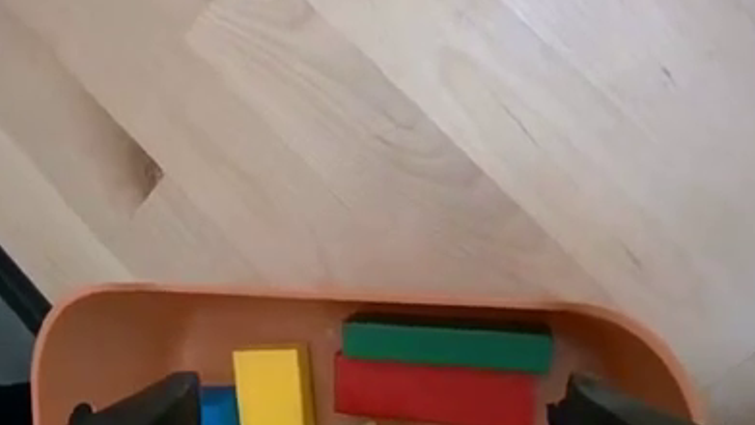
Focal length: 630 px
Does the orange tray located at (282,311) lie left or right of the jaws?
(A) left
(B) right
A
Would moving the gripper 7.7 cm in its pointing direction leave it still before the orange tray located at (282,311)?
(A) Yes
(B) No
A
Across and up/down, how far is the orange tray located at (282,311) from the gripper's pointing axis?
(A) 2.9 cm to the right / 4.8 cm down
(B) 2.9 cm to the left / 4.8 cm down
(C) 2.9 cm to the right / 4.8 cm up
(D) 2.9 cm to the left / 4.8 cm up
B
